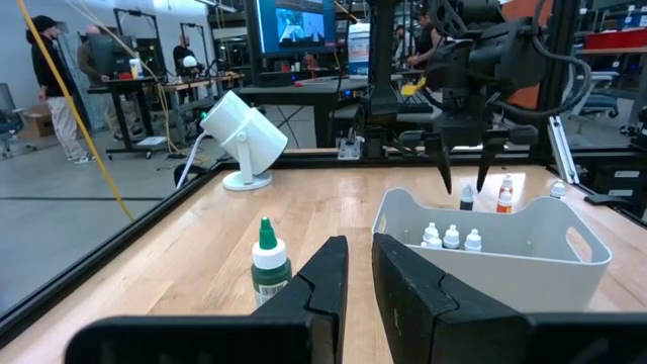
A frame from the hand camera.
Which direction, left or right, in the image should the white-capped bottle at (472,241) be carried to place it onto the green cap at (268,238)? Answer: left
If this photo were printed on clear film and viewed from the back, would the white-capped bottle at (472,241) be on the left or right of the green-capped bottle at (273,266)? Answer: left
